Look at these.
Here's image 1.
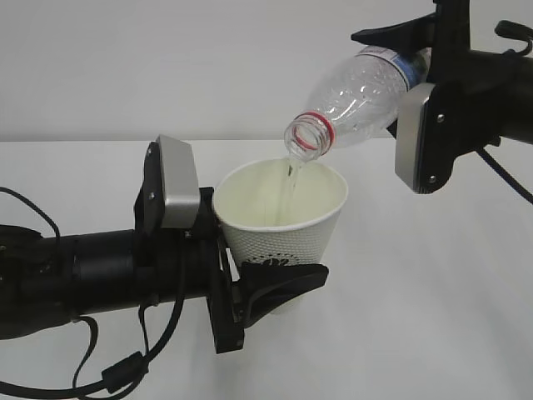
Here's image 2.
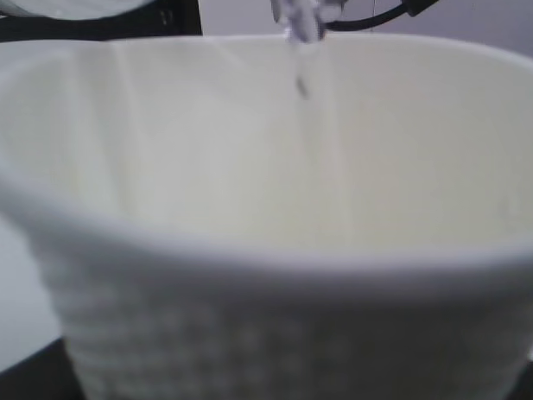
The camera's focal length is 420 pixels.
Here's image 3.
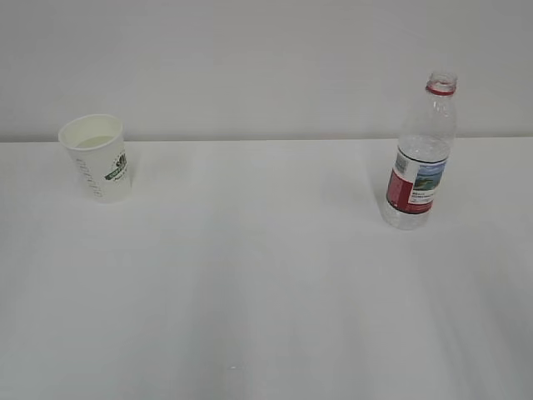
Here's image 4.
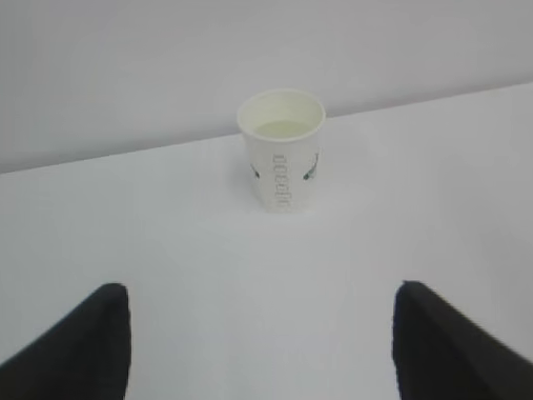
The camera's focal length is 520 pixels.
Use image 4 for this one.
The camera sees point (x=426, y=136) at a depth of 64.1 centimetres.
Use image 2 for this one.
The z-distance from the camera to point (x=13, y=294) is 37.8 centimetres.
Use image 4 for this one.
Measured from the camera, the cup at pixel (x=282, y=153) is 48.1 centimetres away.
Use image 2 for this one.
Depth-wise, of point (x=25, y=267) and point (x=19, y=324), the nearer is point (x=19, y=324).
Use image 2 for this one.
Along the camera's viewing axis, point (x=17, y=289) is 38.3 centimetres out.
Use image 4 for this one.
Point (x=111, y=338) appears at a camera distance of 10.3 centimetres.
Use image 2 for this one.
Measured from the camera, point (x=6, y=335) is 33.7 centimetres away.
